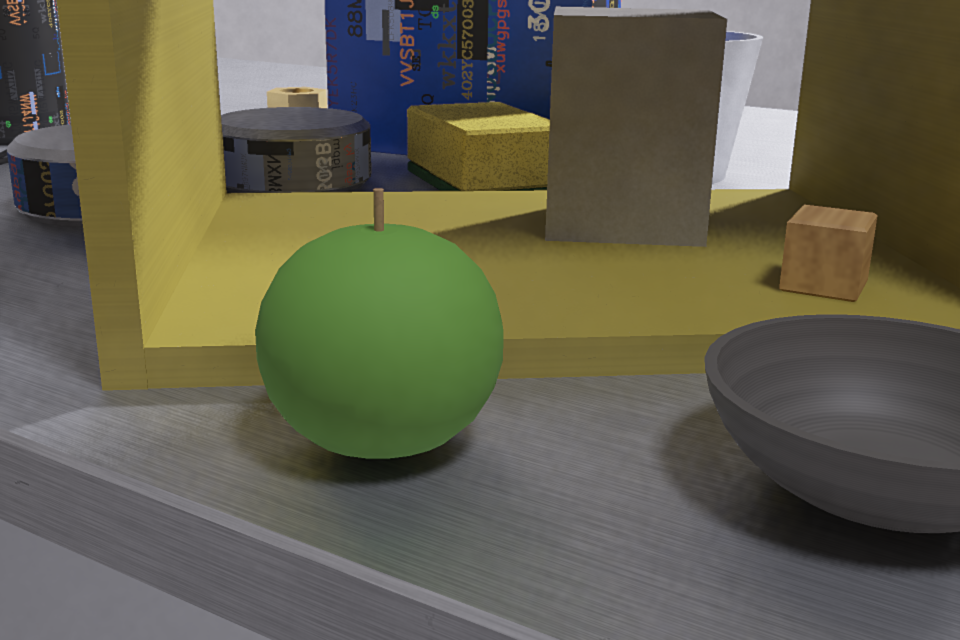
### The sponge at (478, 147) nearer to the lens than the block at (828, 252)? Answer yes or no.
No.

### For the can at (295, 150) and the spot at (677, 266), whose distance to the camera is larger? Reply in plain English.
The can at (295, 150).

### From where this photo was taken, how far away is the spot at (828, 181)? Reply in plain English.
Its depth is about 46.8 centimeters.

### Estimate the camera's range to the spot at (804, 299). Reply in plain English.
Maybe 35.2 centimeters.

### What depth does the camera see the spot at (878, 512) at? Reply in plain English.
21.9 centimeters or so.

